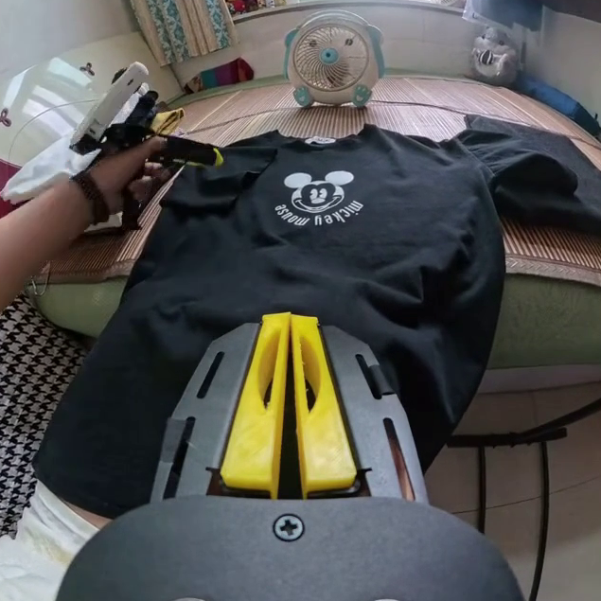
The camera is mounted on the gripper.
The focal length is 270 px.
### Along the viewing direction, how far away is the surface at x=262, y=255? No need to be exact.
37 cm.

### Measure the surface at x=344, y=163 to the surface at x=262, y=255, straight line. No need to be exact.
28 cm.

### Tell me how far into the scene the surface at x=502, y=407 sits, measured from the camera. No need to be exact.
64 cm.

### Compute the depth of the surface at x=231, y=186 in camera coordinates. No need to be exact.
49 cm.

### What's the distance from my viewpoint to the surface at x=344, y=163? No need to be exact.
50 cm.

